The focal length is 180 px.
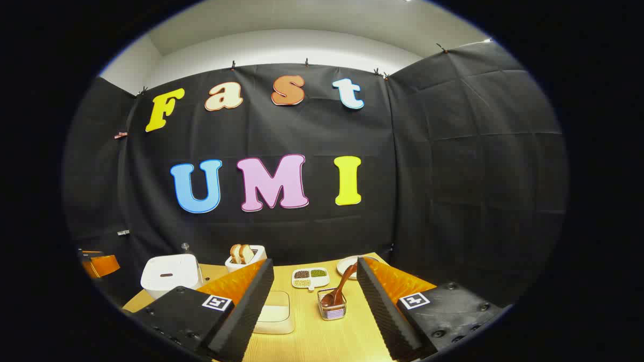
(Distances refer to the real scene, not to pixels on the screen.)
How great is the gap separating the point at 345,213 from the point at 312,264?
1.243 feet

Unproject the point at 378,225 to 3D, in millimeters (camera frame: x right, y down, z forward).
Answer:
(364, 322, 1035)

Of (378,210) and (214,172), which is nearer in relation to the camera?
(214,172)

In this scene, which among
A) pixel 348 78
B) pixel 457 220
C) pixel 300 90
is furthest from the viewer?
pixel 348 78

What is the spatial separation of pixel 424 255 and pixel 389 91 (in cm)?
138.9

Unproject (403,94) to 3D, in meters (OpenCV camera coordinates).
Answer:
(0.619, -0.731, 1.031)

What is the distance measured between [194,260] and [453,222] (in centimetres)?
122.0

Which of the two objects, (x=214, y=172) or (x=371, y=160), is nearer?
(x=214, y=172)

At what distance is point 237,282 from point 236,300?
0.024 m

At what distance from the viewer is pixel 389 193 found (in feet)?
3.500

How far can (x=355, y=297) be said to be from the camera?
18.70 inches

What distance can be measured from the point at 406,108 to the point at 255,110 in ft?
3.312

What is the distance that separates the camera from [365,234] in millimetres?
1008

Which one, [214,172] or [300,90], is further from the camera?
[300,90]

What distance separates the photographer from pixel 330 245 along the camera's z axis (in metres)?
0.942

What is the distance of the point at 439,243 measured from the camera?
2.473 ft

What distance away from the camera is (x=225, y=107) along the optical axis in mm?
800

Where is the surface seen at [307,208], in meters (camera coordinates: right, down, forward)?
(-0.080, 0.167, 0.917)

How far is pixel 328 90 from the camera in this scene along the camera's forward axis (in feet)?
3.328

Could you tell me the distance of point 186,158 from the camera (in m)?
0.721

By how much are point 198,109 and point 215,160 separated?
1.325 ft

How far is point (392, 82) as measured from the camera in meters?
1.110

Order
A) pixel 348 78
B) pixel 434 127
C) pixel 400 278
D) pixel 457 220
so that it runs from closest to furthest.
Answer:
pixel 400 278 → pixel 457 220 → pixel 434 127 → pixel 348 78
